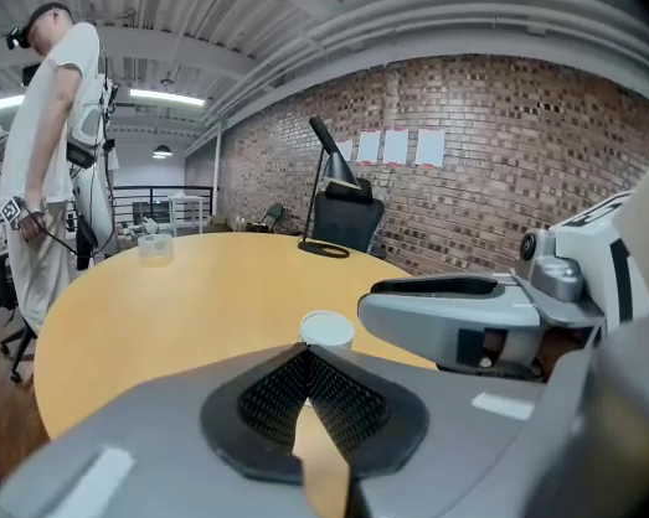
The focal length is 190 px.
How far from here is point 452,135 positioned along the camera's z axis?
1.149 m

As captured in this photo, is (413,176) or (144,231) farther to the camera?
(144,231)

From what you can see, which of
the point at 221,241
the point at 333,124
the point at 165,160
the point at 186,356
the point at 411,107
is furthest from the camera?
the point at 165,160

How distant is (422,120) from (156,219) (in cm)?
490.8

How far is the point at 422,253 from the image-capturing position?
147.2 centimetres

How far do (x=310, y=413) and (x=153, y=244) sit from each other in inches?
23.86

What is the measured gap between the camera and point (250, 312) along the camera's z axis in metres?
0.319

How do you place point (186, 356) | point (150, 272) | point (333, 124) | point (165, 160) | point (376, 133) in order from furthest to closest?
point (165, 160)
point (333, 124)
point (376, 133)
point (150, 272)
point (186, 356)

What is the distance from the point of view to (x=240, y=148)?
3178 millimetres

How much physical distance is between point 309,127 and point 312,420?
259.7cm

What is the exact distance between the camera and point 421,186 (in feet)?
4.554

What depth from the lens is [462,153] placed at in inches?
44.84

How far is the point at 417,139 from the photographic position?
1.319 m

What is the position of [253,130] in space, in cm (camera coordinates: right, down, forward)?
(-123.1, -232.6, 281.4)

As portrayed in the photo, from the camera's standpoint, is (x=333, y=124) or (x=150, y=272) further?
(x=333, y=124)

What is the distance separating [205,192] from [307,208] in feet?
11.464

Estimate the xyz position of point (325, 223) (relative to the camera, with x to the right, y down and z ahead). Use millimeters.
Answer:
(11, -269, 1407)

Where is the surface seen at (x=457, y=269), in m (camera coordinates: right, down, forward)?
(1.028, 0.084, 1.311)

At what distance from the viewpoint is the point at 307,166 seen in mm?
2152

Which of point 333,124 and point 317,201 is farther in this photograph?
point 333,124

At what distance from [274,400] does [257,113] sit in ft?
12.837

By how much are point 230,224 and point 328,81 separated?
3.318 metres

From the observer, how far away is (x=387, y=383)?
0.068m
